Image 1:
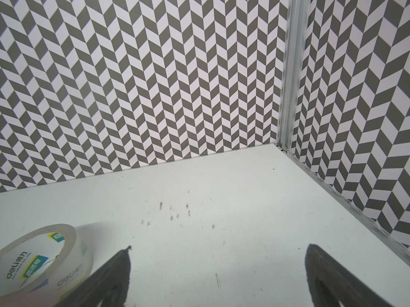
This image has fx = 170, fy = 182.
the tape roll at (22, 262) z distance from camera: 9 inches.
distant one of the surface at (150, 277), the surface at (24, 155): The surface at (24, 155).
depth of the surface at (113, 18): 14 inches.
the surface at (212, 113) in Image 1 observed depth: 18 inches.
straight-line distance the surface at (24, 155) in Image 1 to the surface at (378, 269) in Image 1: 28 inches.
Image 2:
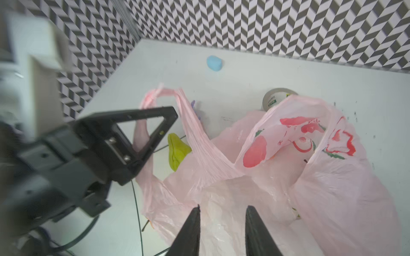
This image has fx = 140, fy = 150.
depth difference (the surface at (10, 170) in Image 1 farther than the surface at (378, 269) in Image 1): 9 inches.
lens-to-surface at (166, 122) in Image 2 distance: 7 inches.
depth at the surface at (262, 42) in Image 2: 20 inches.
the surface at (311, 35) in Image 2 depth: 18 inches.
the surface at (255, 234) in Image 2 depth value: 3 inches.
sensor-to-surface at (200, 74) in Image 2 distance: 20 inches.
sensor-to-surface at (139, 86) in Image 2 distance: 21 inches.
